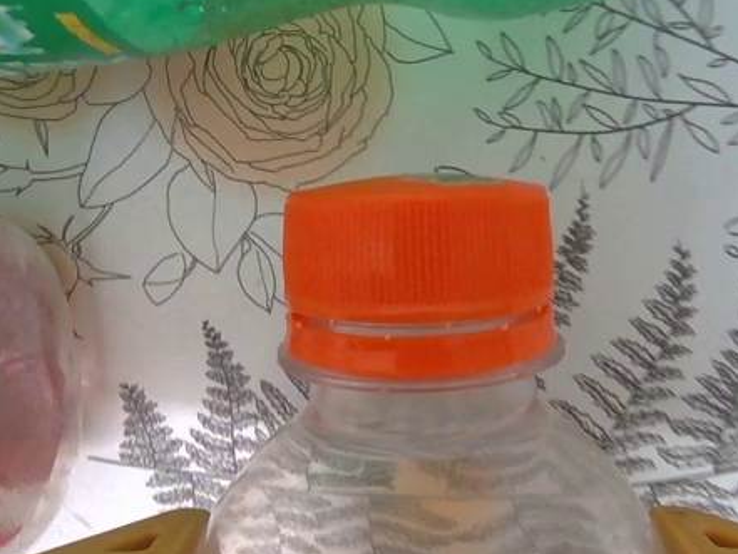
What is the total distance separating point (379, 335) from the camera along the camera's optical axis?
70 mm

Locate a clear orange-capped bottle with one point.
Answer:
[417, 459]

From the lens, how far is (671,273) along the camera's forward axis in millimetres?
105

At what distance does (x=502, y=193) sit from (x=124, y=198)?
7.2cm

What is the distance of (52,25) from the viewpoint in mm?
68

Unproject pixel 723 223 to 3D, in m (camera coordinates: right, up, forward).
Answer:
(0.058, 0.009, 0.103)

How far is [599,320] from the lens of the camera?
0.108 meters

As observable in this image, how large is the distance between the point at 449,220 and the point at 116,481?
0.296 feet

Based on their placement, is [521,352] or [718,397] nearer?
[521,352]

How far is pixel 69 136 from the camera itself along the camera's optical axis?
0.377ft

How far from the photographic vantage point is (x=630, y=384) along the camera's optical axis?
10.9 cm

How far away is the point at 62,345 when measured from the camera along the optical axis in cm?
11.6

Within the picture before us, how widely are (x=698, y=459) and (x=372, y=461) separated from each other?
2.78 inches

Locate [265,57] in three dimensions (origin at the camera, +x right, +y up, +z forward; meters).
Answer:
(-0.016, 0.035, 0.109)

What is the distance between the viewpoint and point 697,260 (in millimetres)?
104

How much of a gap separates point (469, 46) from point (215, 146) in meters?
0.044

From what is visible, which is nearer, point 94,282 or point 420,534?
point 420,534
